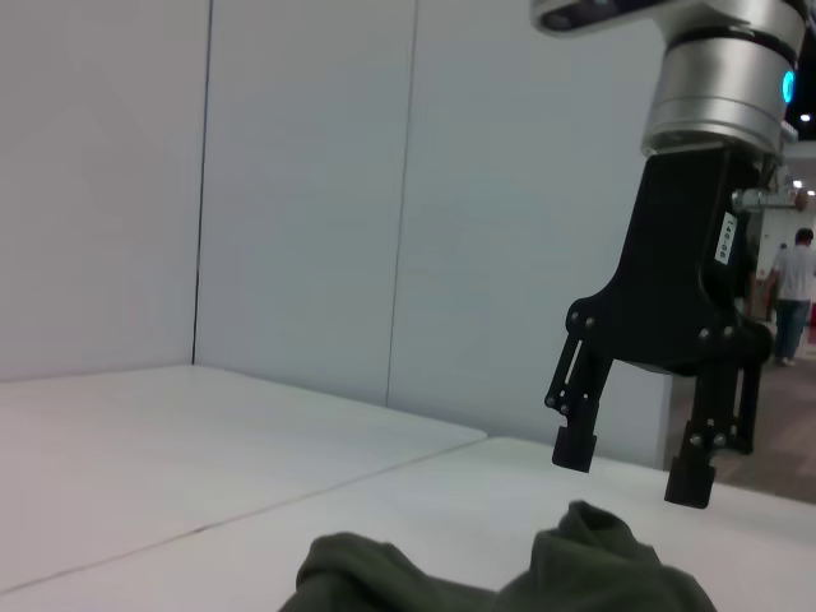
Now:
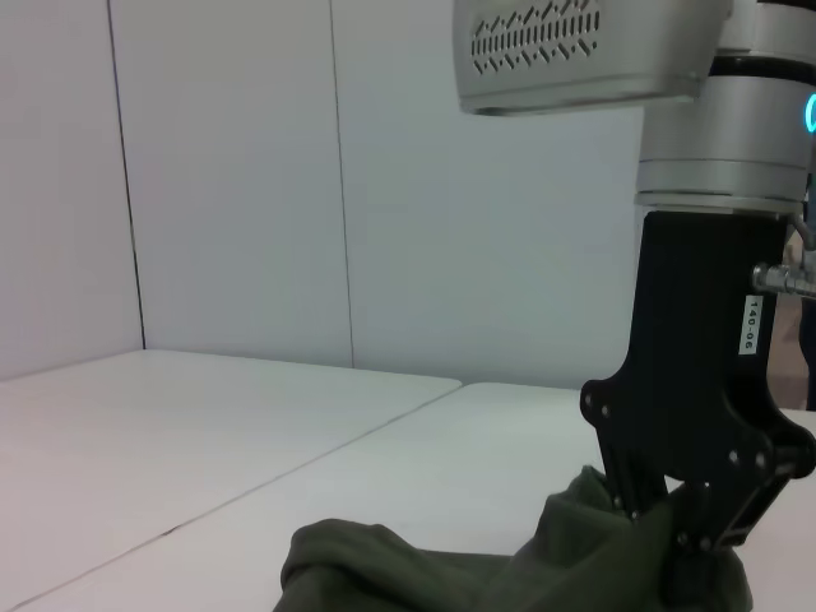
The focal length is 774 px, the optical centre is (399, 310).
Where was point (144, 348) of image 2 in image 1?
[193, 363]
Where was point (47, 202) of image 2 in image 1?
[126, 215]
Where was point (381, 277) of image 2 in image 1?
[425, 323]
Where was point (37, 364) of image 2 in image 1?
[94, 363]
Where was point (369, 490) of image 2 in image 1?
[386, 520]
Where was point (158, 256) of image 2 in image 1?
[219, 278]
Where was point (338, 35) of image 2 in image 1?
[414, 94]
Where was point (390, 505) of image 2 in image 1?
[405, 536]
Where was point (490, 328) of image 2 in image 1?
[522, 386]
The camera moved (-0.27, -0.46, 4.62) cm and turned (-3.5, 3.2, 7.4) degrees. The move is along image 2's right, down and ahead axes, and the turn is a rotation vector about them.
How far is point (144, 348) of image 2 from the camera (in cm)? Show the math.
Match in image 1: (193, 363)
Lens distortion: small
Corrected for the turn = (193, 363) rotated by (3.5, -3.2, -7.4) degrees = (153, 345)
Shift in x = 153 - 144 = 9 px, too small to triangulate
Depth ~ 127.4 cm
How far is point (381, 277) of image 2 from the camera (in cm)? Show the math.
Match in image 1: (425, 323)
Lens distortion: small
Corrected for the turn = (425, 323) rotated by (3.5, -3.2, -7.4) degrees = (380, 275)
Shift in y = 275 - 277 = -2 px, too small to triangulate
Depth ~ 104.0 cm
